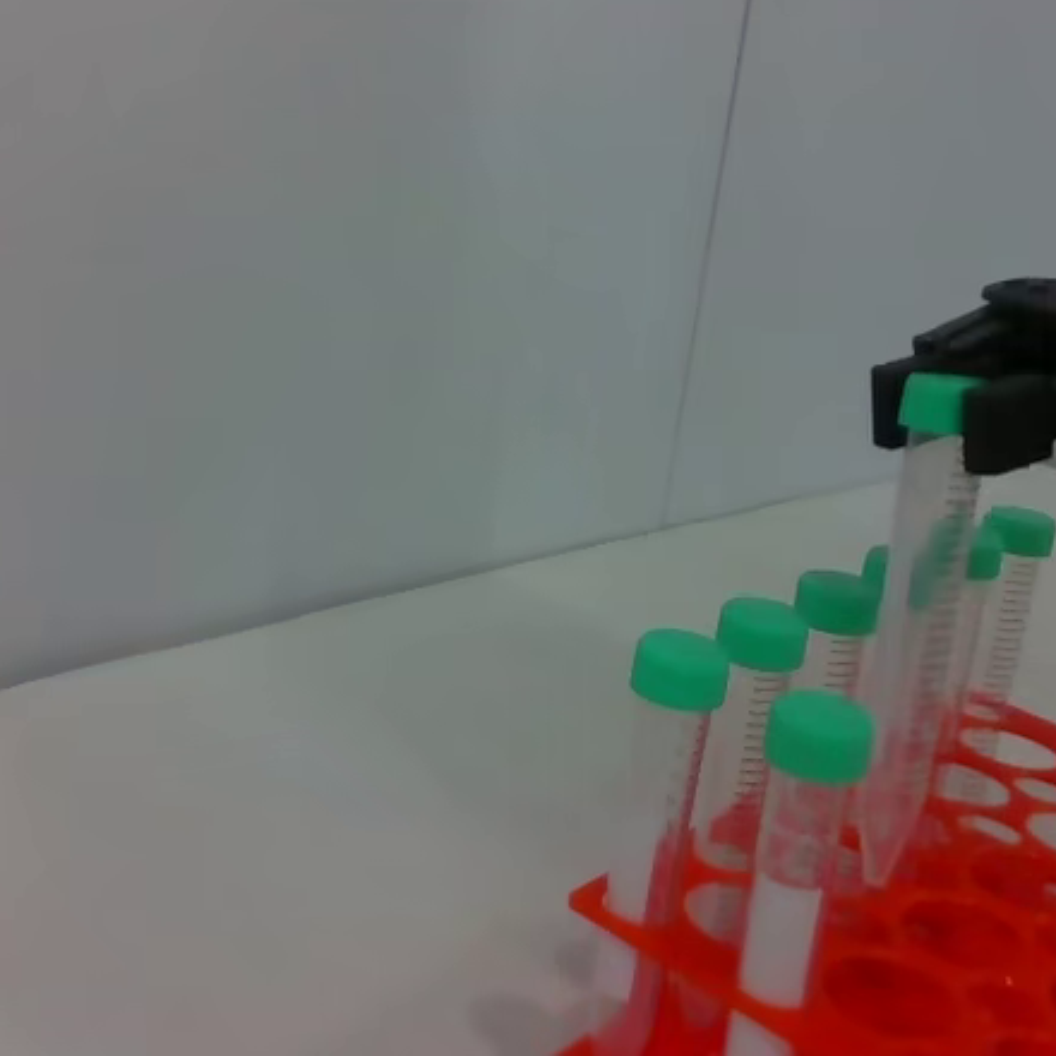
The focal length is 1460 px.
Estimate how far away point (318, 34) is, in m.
0.532
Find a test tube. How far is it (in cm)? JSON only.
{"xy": [819, 730], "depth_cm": 29.4}
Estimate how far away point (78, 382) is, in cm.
51.6
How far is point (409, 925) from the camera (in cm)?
41.6
